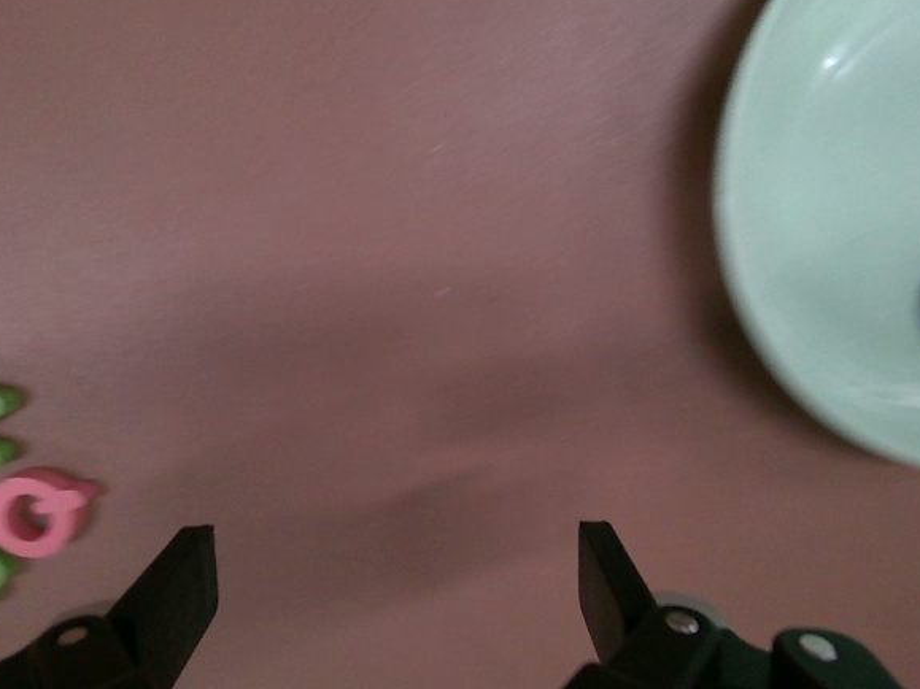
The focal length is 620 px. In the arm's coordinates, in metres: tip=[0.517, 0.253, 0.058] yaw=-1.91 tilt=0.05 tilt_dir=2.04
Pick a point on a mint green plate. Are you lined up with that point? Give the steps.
Mint green plate: pixel (831, 137)
Going straight down, the gripper lands at: (412, 446)
Offset right in the image ≈ 0.143 m
Offset up in the image ≈ 0.109 m
Image right, in the arm's axes = (cos(yaw), sin(yaw)) = (cos(-1.91), sin(-1.91)) = (-0.333, -0.943)
Image up, in the arm's axes = (-sin(yaw), cos(yaw)) = (0.943, -0.333)
Move = offset right * image right + offset up * image up = 0.143 * (-0.333, -0.943) + 0.109 * (0.943, -0.333) = (0.055, -0.171) m
New position = tip + move = (0.517, 0.253) + (0.055, -0.171) = (0.572, 0.082) m
Distance to move = sqrt(0.055^2 + (-0.171)^2) = 0.180 m
Lined up (within 0.02 m)? 0.180 >= 0.02, so no
